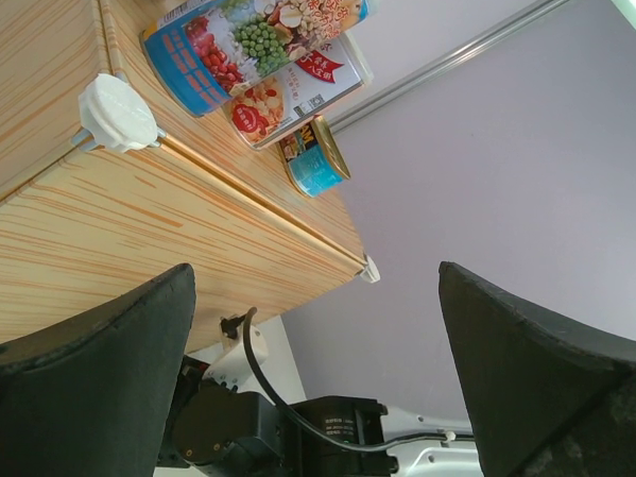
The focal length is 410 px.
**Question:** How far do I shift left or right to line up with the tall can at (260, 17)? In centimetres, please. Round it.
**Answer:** My estimate is 3 centimeters to the left.

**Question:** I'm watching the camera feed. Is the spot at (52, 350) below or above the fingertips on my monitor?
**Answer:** In the picture, the spot at (52, 350) is below the fingertips.

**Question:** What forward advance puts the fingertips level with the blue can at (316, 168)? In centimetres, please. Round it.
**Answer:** 23 centimeters ahead.

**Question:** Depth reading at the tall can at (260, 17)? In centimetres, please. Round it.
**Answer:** 24 centimeters, roughly.

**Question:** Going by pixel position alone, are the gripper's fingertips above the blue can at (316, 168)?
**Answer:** No.

